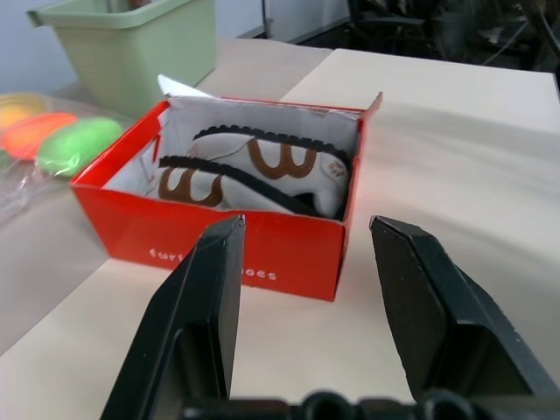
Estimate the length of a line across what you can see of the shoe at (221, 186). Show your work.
True span ≈ 12.3 cm
Edge pixels: (155, 174), (300, 202)
Span in the image = sqrt((300 - 155)^2 + (202 - 174)^2) = 148 px
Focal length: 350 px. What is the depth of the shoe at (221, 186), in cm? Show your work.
Distance from the camera = focal length * true span / span in the image = 350 * 12.3 / 148 = 29.1 cm
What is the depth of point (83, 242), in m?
0.315
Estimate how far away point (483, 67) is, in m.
0.613
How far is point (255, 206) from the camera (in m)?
0.247
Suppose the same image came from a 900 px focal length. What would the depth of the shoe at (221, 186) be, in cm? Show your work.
Distance from the camera = focal length * true span / span in the image = 900 * 12.3 / 148 = 74.8 cm
